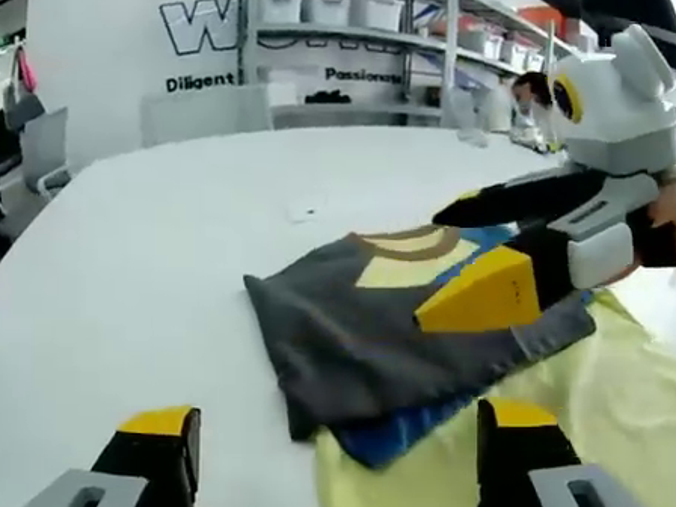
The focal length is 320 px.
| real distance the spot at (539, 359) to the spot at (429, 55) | 315.2 cm. |
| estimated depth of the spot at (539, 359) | 20.6 cm. |
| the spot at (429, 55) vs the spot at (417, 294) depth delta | 228.3 cm. |
